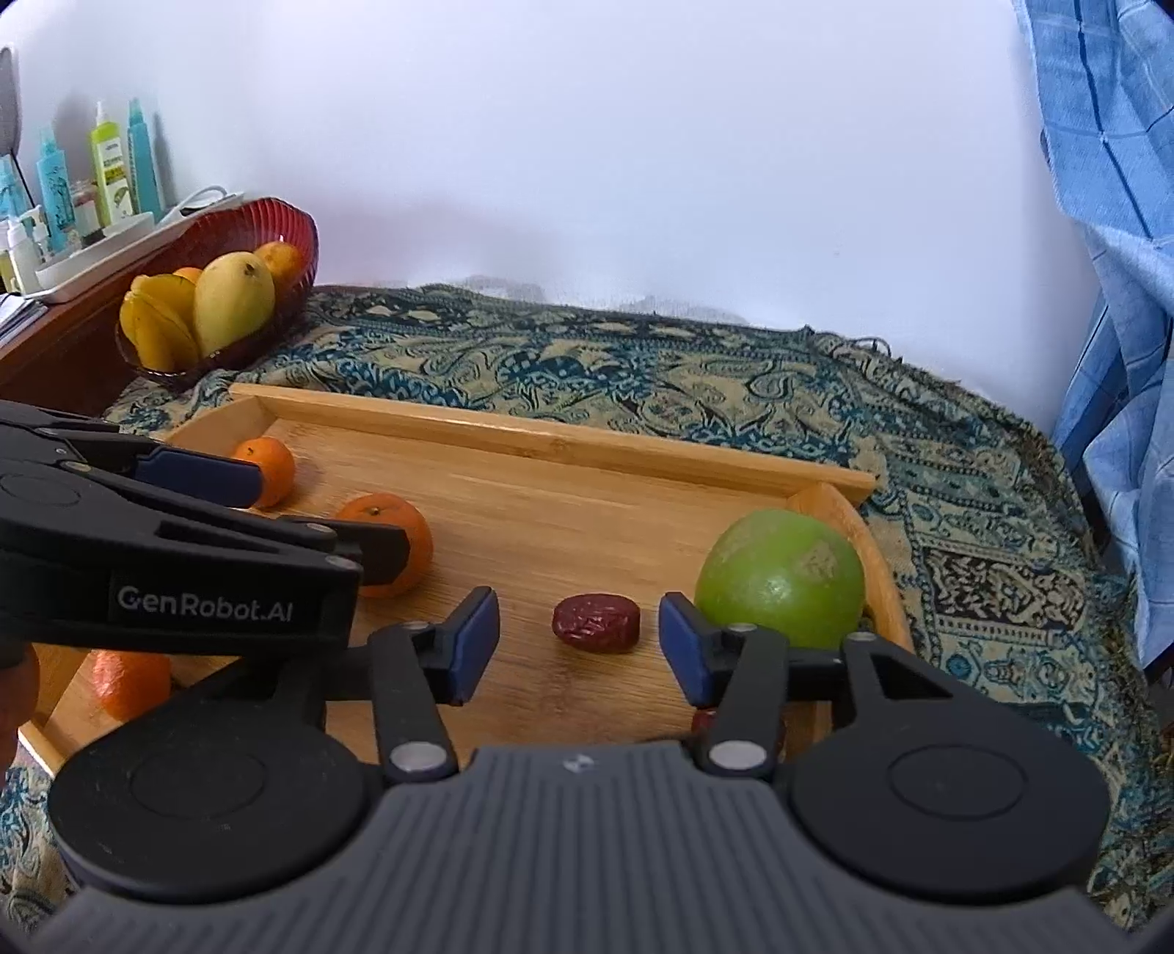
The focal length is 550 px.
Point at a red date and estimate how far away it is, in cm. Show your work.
Position in the image: (594, 623)
Endpoints: (550, 623), (640, 623)
Size in the image = 640 − 550 = 90 px
Physical size ≈ 3.1 cm
Distance from the camera = focal length × physical size ÷ size in the image = 550 × 3.1 ÷ 90 = 18.9 cm
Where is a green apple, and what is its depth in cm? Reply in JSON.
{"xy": [781, 579], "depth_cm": 15.4}
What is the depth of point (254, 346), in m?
0.379
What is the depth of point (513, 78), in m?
0.420
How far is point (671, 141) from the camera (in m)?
0.428
